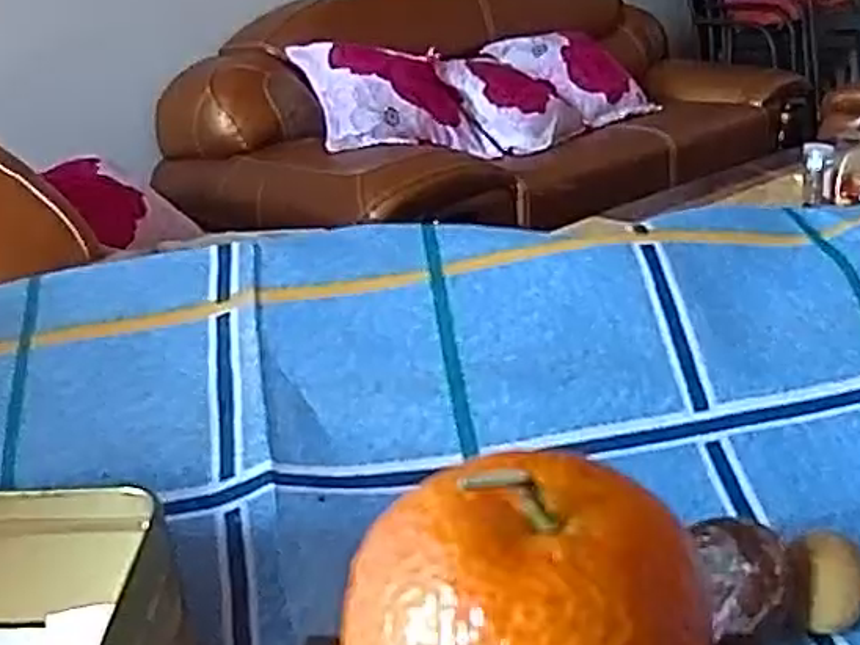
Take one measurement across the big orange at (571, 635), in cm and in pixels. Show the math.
Real size: about 4.2 cm
Opposite edges: (342, 635), (710, 635)
Size in pixels = 710 - 342 = 368 px
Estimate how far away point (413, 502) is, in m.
0.111
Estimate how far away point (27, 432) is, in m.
0.295
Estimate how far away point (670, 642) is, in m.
0.102
